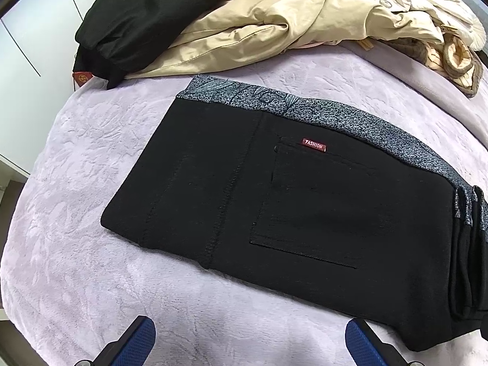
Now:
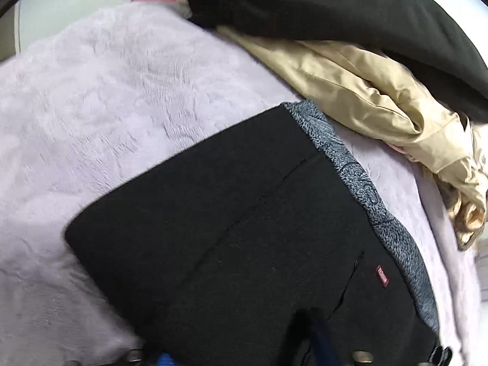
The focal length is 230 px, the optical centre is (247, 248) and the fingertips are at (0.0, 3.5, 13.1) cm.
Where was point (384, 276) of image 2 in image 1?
[317, 143]
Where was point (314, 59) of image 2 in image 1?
[187, 48]
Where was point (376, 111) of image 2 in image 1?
[244, 43]
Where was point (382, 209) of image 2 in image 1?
[280, 101]
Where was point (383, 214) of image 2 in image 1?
[283, 103]
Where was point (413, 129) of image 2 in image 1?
[281, 30]
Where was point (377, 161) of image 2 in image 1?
[289, 68]
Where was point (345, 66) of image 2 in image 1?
[205, 35]
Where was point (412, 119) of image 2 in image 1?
[278, 23]
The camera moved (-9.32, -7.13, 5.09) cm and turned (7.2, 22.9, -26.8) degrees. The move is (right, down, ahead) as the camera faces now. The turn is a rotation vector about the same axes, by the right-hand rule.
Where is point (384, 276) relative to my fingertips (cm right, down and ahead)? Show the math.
Match in image 1: (317, 143)
Lens distortion: large, but it mostly cancels out here
Without the rotation = (317, 143) rotated by (-7.2, -22.9, 26.8) degrees = (254, 199)
Parallax in x = 254 - 384 = -130 px
Pixels from centre = 254 - 247 = 7 px
Depth = (focal length * move right - pixels from centre * move ahead) / parallax = (230 * (-9.32) - 7 * 5.09) / (-130) = (-2143.6 - 35.63) / (-130) = -2179.23 / (-130) = 16.8 cm
Right of the camera: about 11.6 cm
Down from the camera: about 2.3 cm
From the fingertips = (right, down, depth) - fingertips = (11.6, 2.3, 16.8) - (0.0, 3.5, 13.1) = (11.6, -1.2, 3.7) cm
Between the fingers? no
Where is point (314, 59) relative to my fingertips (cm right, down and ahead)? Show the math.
Match in image 1: (187, 48)
Lens distortion: large, but it mostly cancels out here
Without the rotation = (187, 48) rotated by (-7.2, -22.9, 26.8) degrees = (188, 50)
Parallax in x = 188 - 314 = -126 px
Pixels from centre = 188 - 247 = -59 px
Depth = (focal length * move right - pixels from centre * move ahead) / parallax = (230 * (-9.32) - (-59) * 5.09) / (-126) = (-2143.6 - (-300.31)) / (-126) = -1843.29 / (-126) = 14.6 cm
Right of the camera: about 6.0 cm
Down from the camera: about -16.9 cm
From the fingertips = (right, down, depth) - fingertips = (6.0, -16.9, 14.6) - (0.0, 3.5, 13.1) = (6.0, -20.4, 1.5) cm
Between the fingers? no
